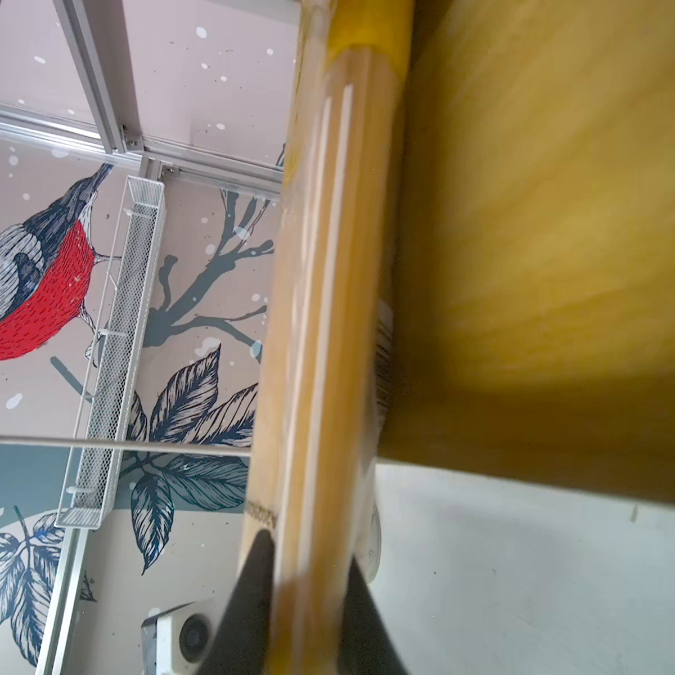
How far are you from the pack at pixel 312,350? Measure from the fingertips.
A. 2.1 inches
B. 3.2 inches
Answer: A
